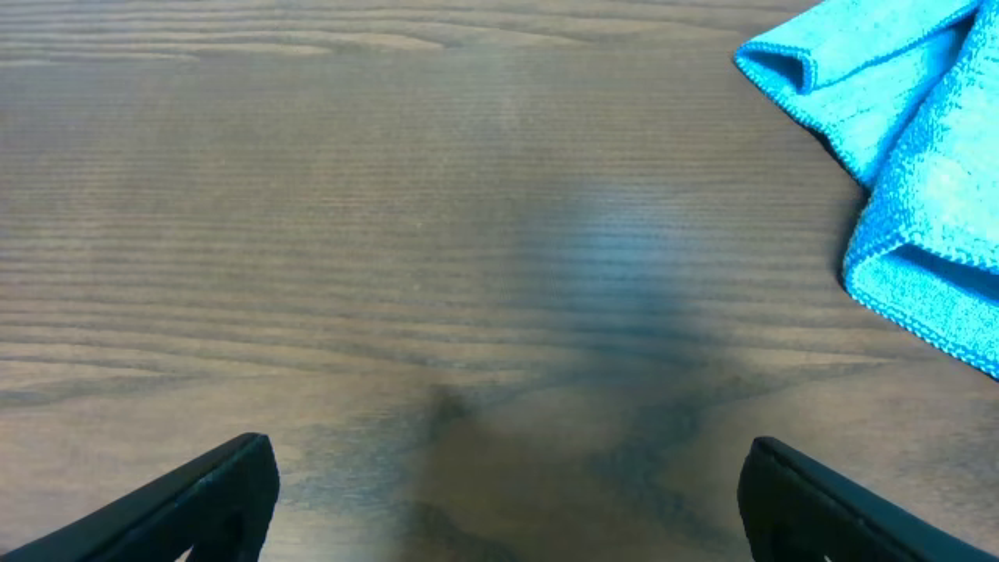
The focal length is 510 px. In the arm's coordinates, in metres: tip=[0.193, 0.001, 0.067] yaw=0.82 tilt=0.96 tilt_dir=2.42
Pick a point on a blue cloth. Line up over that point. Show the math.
Blue cloth: pixel (876, 69)
Where the gripper would land: (509, 503)
Gap right in the image ≈ 0.178 m
Gap up in the image ≈ 0.191 m
Image right, in the arm's axes = (cos(yaw), sin(yaw)) = (cos(0.82), sin(0.82)) = (0.682, 0.731)
Image up, in the arm's axes = (-sin(yaw), cos(yaw)) = (-0.731, 0.682)
Move = gap right × image right + gap up × image up = 0.178 × (0.682, 0.731) + 0.191 × (-0.731, 0.682) = (-0.018, 0.260) m
New position = tip + move = (0.193, 0.001) + (-0.018, 0.260) = (0.175, 0.261) m
Distance to move = √((-0.018)² + 0.260²) = 0.261 m
Lined up before moving (within 0.02 m)? 0.261 ≥ 0.02, so no
